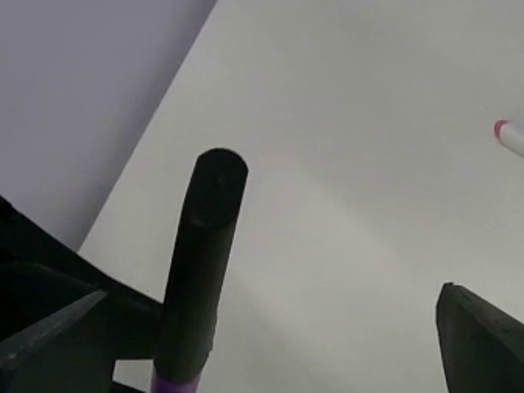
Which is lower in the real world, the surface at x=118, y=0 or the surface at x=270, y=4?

The surface at x=270, y=4

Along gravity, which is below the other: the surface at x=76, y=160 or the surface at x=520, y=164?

The surface at x=520, y=164

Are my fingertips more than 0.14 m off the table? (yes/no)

Yes

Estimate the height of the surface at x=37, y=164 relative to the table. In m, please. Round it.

0.07 m

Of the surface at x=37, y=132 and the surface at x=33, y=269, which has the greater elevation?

The surface at x=33, y=269

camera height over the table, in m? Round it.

0.31 m

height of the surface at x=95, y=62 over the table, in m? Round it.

0.07 m

